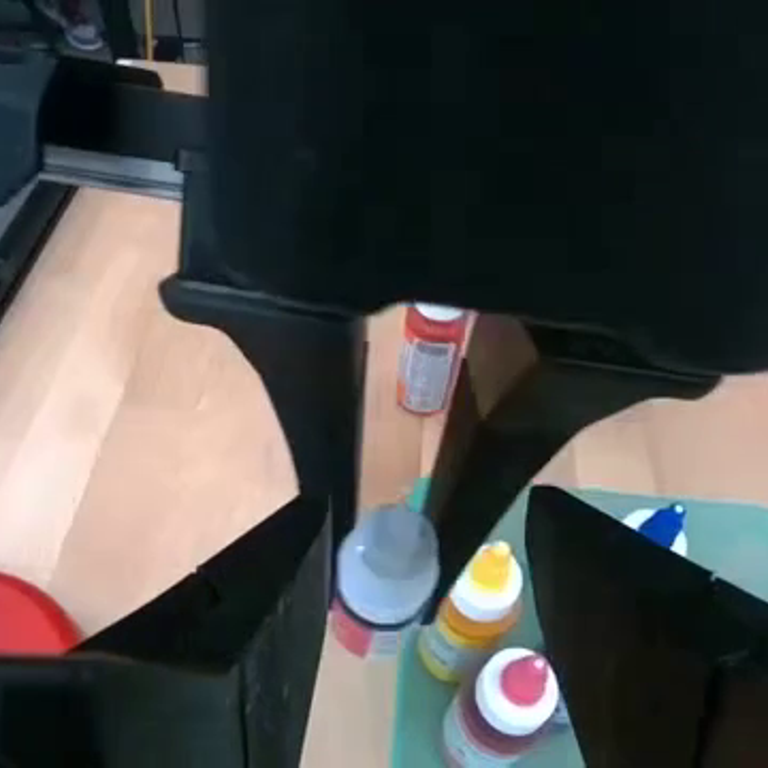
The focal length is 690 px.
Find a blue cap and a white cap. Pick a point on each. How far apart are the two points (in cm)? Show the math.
Blue cap: at (673, 515), depth ≈ 26.6 cm
White cap: at (483, 604), depth ≈ 26.3 cm
Gap across the image ≈ 8.1 cm
Depth gap = 26.6 - 26.3 = 0.3 cm
Distance = √(gap across the image² + depth gap²) = √(8.1² + 0.3²) = 8.1 cm
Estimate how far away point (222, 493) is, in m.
0.40
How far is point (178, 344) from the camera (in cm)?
46.4
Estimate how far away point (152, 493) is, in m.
0.39
